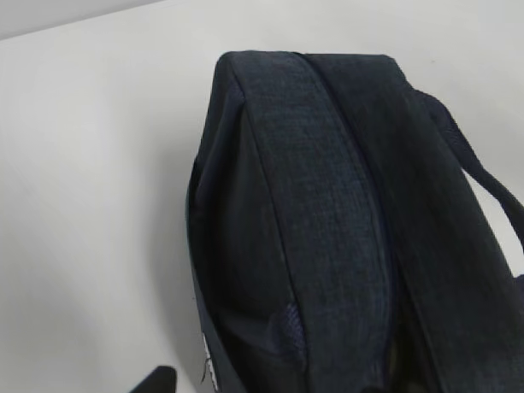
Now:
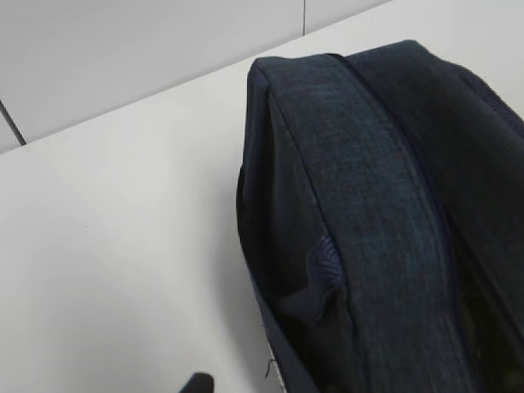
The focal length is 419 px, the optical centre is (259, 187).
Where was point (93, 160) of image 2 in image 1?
[13, 95]
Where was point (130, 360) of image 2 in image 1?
[59, 325]
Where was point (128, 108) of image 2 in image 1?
[56, 34]
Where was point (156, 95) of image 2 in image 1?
[90, 21]
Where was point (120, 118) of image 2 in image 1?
[47, 45]
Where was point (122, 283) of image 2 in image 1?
[50, 244]
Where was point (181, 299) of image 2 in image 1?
[115, 265]
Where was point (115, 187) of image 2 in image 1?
[41, 132]
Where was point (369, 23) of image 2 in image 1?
out of view
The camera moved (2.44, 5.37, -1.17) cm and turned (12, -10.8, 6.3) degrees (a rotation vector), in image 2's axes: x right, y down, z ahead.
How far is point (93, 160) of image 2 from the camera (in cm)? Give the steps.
Same point in image 1: (13, 95)
Lens distortion: small
Corrected for the turn = (13, 95) rotated by (-12, 10.8, -6.3) degrees = (110, 209)
Disparity in y = 209 - 160 = 49 px
Pixels from centre = 209 - 187 = 22 px
Depth = (focal length * move down - pixels from centre * move ahead) / disparity = (419 * 5.37 - 22 * (-1.17)) / 49 = (2250.03 - (-25.74)) / 49 = 2275.77 / 49 = 46.4 cm
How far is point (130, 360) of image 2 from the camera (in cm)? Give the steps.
Same point in image 1: (59, 325)
Lens distortion: small
Corrected for the turn = (59, 325) rotated by (-12, 10.8, -6.3) degrees = (156, 436)
Disparity in y = 436 - 360 = 76 px
Pixels from centre = 436 - 187 = 249 px
Depth = (focal length * move down - pixels from centre * move ahead) / disparity = (419 * 5.37 - 249 * (-1.17)) / 76 = (2250.03 - (-291.33)) / 76 = 2541.36 / 76 = 33.4 cm
